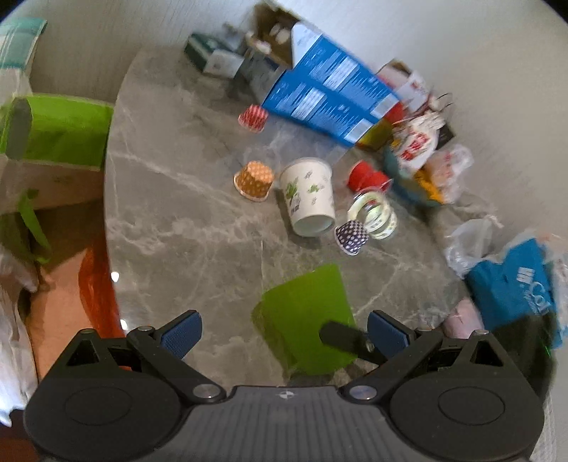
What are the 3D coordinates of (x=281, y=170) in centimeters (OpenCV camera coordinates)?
(-0.4, -12.7, 40.1)

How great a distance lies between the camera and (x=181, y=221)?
24.7 centimetres

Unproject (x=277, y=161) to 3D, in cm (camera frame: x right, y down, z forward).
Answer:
(-1.1, -14.5, 41.0)

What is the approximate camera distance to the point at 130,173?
238mm

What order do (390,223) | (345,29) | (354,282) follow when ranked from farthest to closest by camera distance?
(345,29) > (390,223) > (354,282)

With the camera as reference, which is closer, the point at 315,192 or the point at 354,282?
the point at 315,192

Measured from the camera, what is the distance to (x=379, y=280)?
38.8cm

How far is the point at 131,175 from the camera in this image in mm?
238

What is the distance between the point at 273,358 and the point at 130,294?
5.29 inches

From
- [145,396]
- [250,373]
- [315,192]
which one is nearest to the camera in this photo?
[145,396]

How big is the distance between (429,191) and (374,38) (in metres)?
0.545

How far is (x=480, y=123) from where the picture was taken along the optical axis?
0.793m

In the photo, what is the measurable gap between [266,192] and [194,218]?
10.9 cm

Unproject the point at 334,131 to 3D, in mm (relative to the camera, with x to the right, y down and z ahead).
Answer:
(129, -306, 619)

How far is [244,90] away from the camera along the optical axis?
515 mm

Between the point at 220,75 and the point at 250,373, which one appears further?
the point at 220,75

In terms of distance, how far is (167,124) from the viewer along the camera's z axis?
0.313 m

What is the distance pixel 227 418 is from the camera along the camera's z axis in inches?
1.95

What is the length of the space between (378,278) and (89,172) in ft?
1.596

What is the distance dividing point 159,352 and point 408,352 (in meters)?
0.083

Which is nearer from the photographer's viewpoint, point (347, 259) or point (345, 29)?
point (347, 259)

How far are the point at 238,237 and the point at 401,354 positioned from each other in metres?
0.225

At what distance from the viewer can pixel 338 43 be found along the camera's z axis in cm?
62.4
